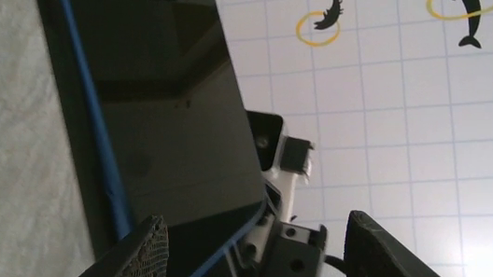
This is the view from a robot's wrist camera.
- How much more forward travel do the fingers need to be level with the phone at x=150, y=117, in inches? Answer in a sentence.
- For the fingertips to be even with the phone at x=150, y=117, the arm must advance 1.0 in.
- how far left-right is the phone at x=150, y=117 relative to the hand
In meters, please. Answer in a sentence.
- The lateral shift required before the jaws line up with the phone at x=150, y=117 is 0.032 m to the left.
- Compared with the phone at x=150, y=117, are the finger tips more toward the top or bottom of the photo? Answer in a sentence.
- The finger tips are nearer the bottom of the photo than the phone at x=150, y=117.
